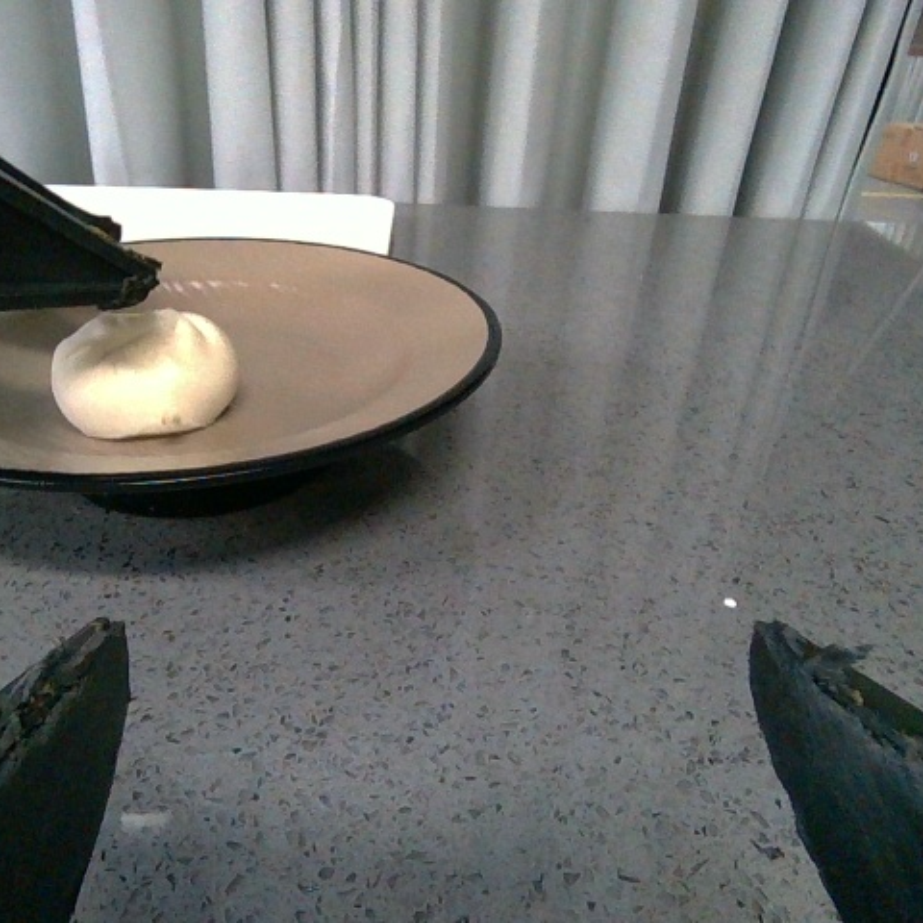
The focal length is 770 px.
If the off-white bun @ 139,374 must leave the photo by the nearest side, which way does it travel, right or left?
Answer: left
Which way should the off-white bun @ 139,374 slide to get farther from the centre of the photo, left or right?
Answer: left
